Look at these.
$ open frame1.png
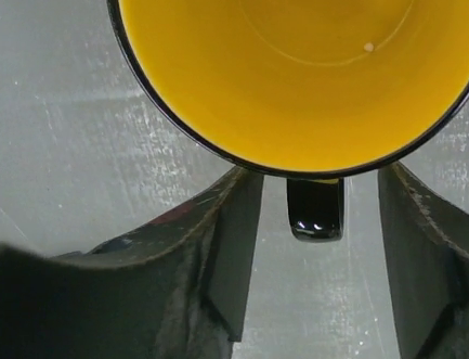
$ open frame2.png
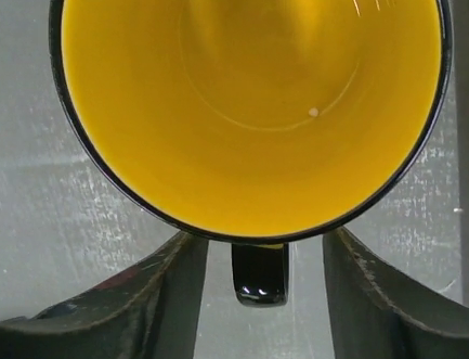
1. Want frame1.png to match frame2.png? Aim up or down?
up
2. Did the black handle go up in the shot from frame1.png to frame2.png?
no
